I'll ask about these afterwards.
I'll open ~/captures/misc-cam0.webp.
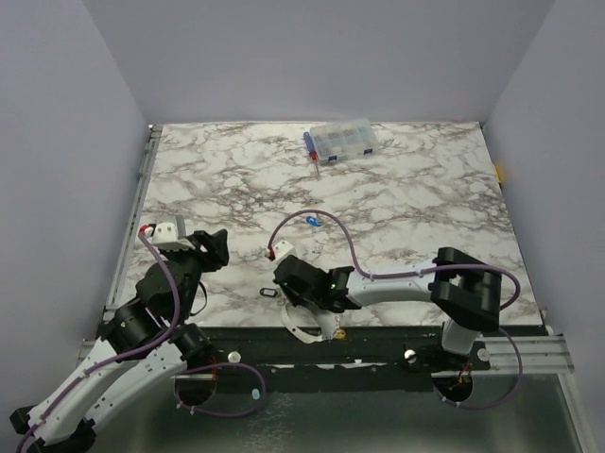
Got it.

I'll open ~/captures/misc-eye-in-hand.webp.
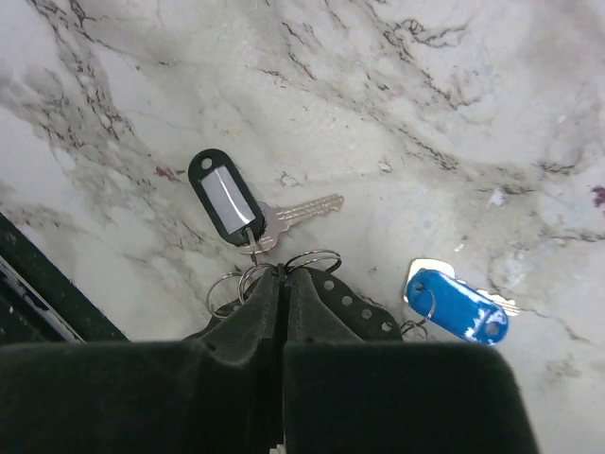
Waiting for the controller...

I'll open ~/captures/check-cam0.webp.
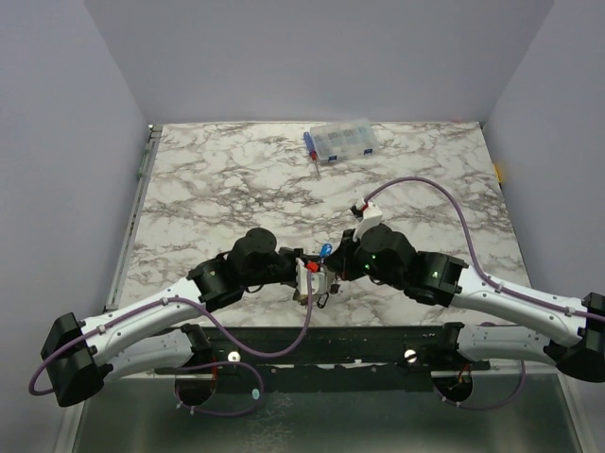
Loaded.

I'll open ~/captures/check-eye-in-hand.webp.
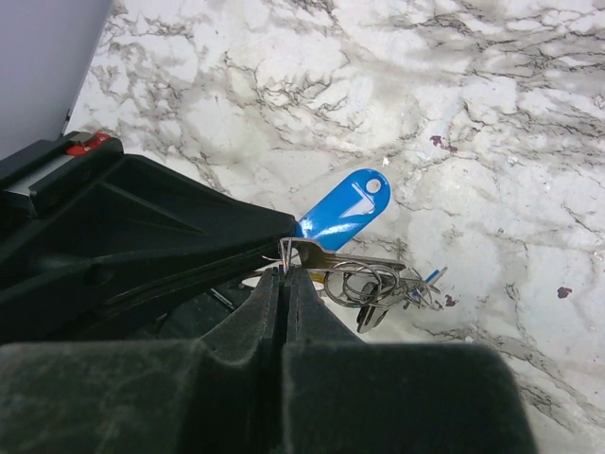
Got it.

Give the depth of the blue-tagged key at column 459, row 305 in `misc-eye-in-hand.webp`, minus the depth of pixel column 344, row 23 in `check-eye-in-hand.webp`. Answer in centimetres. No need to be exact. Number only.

-20

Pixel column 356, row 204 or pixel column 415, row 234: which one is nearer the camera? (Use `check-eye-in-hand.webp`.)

pixel column 356, row 204

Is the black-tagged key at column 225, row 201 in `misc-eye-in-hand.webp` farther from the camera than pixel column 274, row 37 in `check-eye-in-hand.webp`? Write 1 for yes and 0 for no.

0

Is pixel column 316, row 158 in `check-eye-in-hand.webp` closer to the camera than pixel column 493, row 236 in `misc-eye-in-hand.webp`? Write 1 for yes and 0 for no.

0

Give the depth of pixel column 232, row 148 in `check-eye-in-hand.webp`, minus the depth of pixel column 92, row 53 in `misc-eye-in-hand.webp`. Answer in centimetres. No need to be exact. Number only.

24

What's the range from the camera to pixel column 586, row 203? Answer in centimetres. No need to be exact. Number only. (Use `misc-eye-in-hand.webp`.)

16

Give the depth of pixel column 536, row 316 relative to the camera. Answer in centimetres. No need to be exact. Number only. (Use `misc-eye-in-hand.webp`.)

17

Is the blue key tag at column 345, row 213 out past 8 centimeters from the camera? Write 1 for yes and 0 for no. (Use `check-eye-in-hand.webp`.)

1

